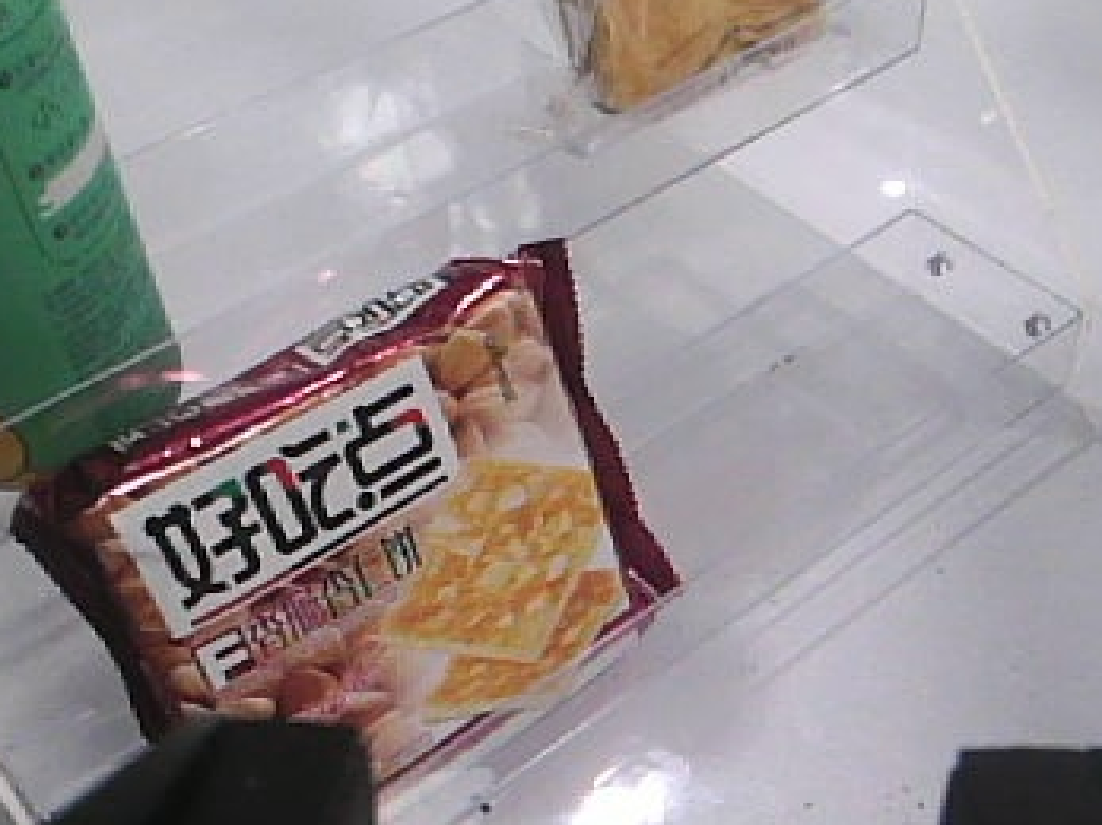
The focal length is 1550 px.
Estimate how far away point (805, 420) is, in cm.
52.7
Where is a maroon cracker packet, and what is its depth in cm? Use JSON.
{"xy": [389, 534], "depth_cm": 37.9}
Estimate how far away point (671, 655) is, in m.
0.461
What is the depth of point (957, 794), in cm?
11.0
